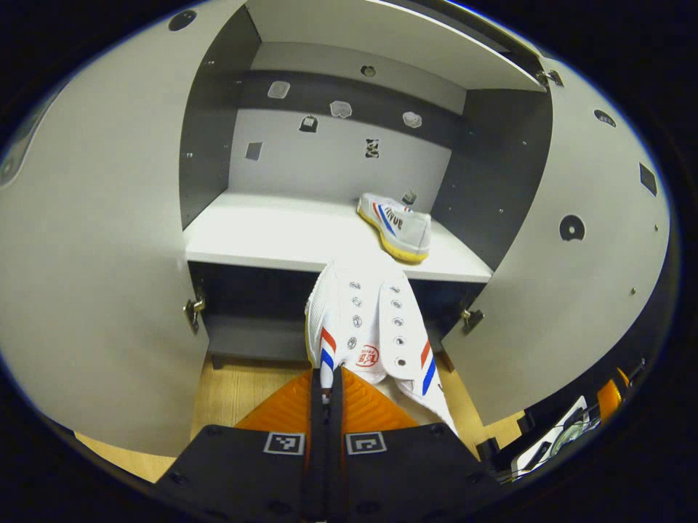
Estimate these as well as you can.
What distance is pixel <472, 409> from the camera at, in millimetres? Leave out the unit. 365
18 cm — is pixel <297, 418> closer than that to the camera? yes
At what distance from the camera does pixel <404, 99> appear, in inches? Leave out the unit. 13.8
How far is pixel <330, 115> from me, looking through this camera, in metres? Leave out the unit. 0.355
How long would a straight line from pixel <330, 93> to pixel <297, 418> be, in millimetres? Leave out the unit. 499
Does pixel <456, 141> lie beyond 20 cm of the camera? yes
